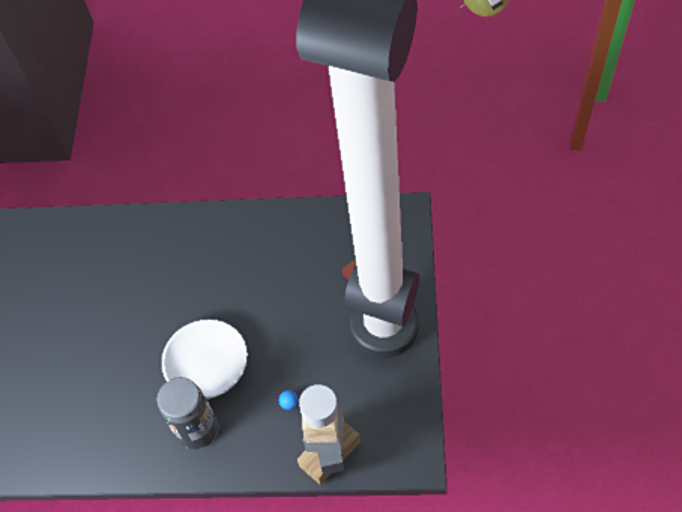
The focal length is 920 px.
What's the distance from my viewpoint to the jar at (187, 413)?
1.33 meters
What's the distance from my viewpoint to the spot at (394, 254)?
1.26 meters
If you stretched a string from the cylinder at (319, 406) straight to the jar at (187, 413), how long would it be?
0.22 meters
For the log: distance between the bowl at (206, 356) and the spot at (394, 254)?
0.43 meters
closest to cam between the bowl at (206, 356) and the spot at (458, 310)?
the bowl at (206, 356)
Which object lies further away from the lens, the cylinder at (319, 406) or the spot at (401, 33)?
the cylinder at (319, 406)
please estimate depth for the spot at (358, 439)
1.42 meters
